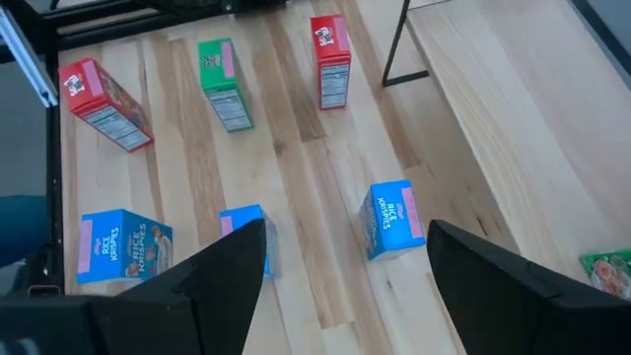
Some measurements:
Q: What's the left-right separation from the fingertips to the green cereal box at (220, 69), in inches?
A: 5.3 left
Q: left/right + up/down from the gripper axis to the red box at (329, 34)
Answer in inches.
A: 0.1 right and 3.4 up
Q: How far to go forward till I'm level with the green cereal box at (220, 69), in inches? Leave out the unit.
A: 12.7
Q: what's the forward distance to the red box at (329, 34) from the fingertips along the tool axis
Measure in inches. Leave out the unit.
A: 13.9
